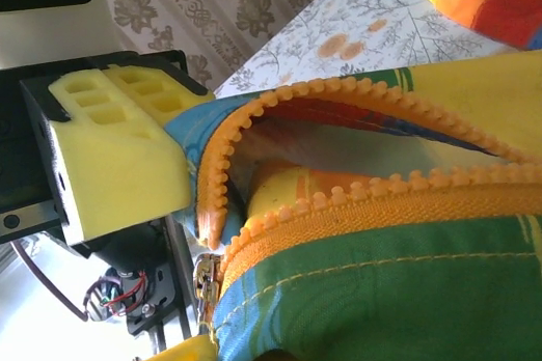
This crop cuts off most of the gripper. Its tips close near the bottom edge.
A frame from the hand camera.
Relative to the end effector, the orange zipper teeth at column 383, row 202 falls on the right.
